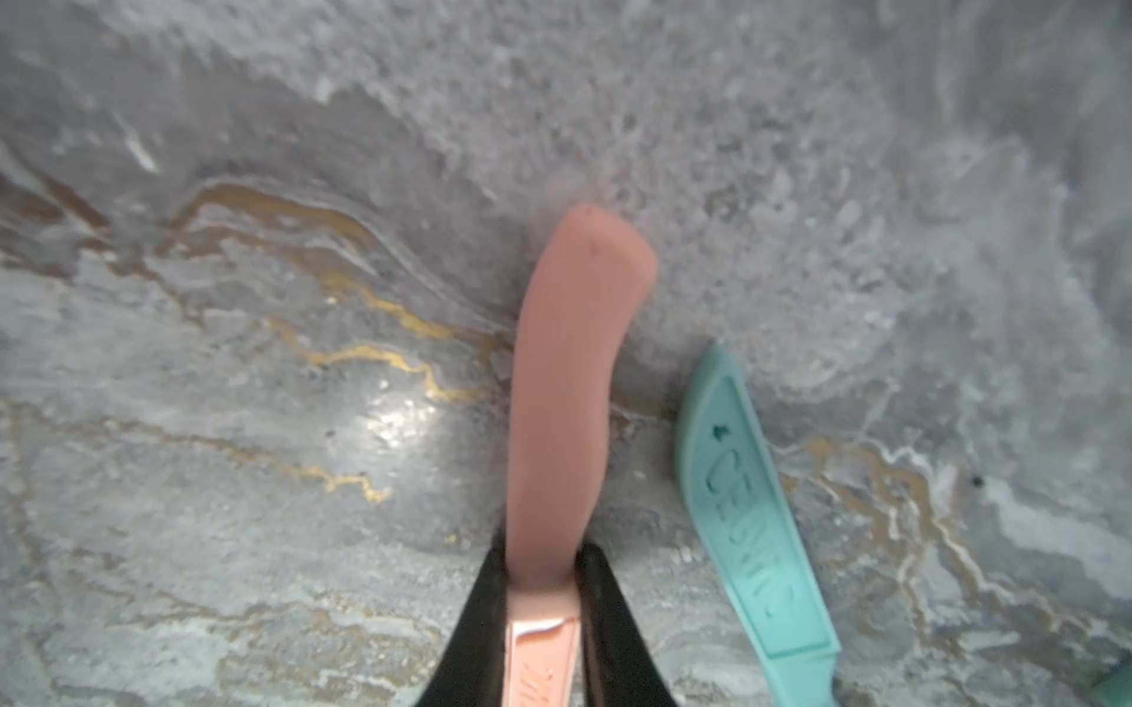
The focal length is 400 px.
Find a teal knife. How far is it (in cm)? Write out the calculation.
Position in the image: (753, 552)
Edge pixels: (705, 550), (793, 518)
Span in the image = sqrt((793 - 705)^2 + (550 - 518)^2) = 94 px
True span: about 1.9 cm
Distance = focal length * true span / span in the image = 400 * 1.9 / 94 = 8.1 cm
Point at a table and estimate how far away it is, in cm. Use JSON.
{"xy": [244, 380], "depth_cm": 7.5}
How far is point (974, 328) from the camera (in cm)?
7.3
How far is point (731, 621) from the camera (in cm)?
10.5
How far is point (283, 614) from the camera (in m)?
0.101
